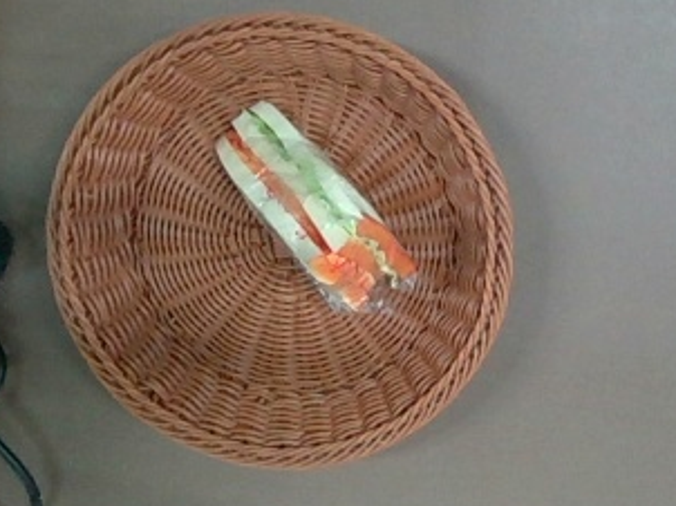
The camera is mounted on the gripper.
Give me the range from the camera to the reddish-brown wicker basket at x=171, y=345. Tell me briefly.
Depth: 61 centimeters.
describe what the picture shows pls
A plastic-wrapped sandwich lies in a round brown wicker basket on a plain grey-brown surface, with a bit of dark cable at the left edge.
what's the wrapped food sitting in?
a round wicker basket
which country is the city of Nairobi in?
Nairobi is in Kenya.
How distant is the sandwich at x=316, y=211 from the point at x=34, y=162? Tell me briefly.
roughly 21 centimeters
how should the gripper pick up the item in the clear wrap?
gently, with a light grip so it isn't squashed
